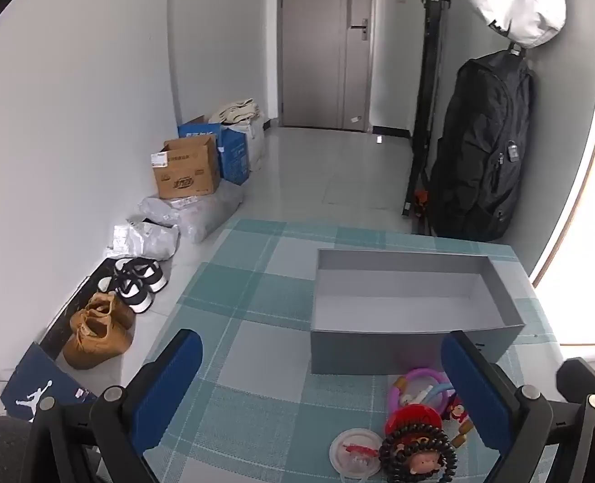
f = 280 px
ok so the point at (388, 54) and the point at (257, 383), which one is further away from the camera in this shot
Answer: The point at (388, 54)
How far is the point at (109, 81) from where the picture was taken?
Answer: 0.750 m
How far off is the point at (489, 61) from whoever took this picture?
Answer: 0.380 m
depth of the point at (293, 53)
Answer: 2.118 m
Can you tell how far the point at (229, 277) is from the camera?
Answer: 0.323 m
